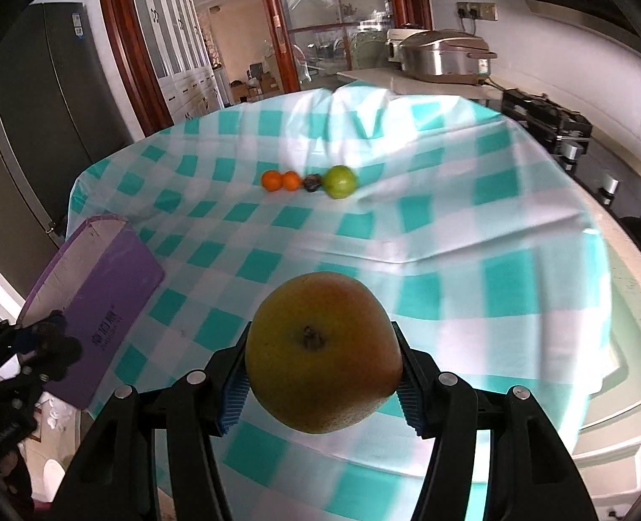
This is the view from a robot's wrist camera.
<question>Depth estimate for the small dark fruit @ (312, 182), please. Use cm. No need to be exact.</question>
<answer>48 centimetres or so.</answer>
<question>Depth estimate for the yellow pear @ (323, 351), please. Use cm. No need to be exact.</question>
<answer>7 centimetres or so.</answer>
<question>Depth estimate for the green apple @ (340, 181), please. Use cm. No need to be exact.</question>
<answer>42 centimetres or so.</answer>
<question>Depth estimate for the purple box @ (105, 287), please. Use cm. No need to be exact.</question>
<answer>28 centimetres or so.</answer>
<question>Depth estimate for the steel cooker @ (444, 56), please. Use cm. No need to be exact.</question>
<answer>61 centimetres or so.</answer>
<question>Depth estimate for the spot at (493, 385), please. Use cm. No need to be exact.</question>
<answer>19 centimetres or so.</answer>
